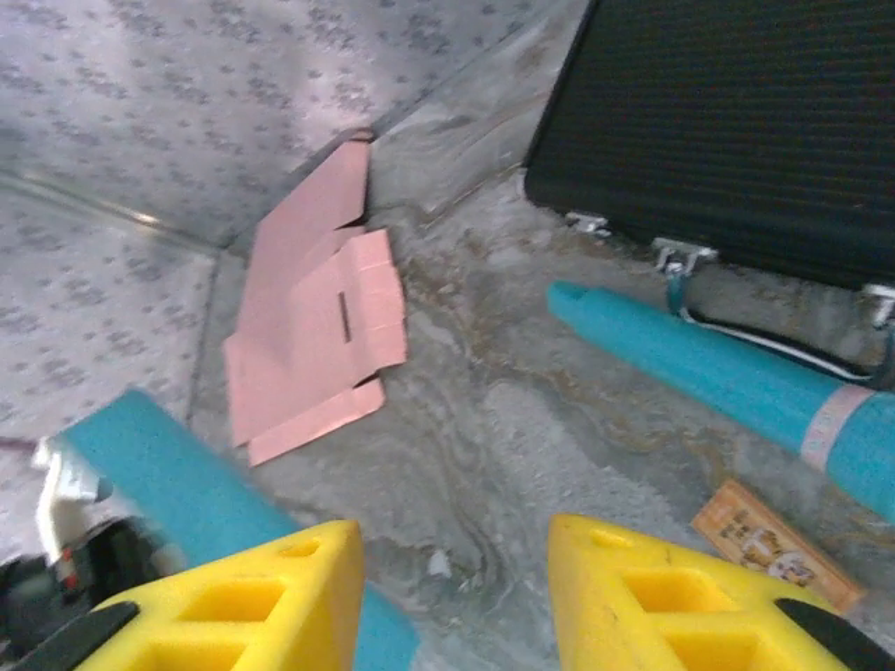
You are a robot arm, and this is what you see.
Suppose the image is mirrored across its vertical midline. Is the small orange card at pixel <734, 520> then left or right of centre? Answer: left
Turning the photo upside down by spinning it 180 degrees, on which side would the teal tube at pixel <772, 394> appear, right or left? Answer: left
